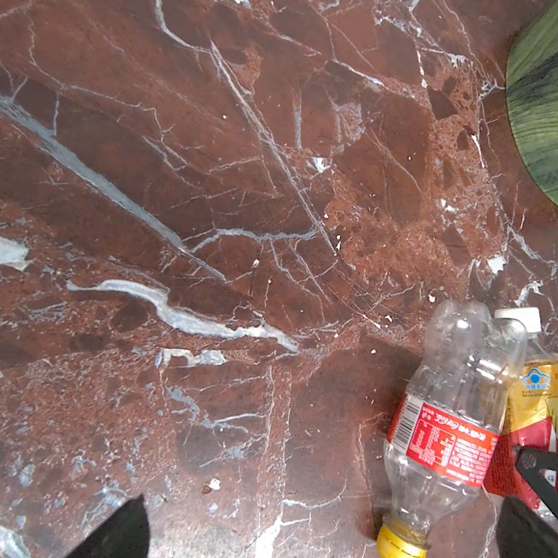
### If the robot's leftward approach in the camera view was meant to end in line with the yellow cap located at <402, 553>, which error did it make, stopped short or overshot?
Overshot

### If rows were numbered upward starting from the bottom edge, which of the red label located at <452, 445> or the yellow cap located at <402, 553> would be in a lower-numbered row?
The yellow cap

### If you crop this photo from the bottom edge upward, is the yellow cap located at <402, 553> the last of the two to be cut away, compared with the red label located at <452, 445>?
No

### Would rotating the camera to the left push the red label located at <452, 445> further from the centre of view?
Yes

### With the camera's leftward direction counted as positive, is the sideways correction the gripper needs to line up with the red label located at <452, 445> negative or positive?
Negative

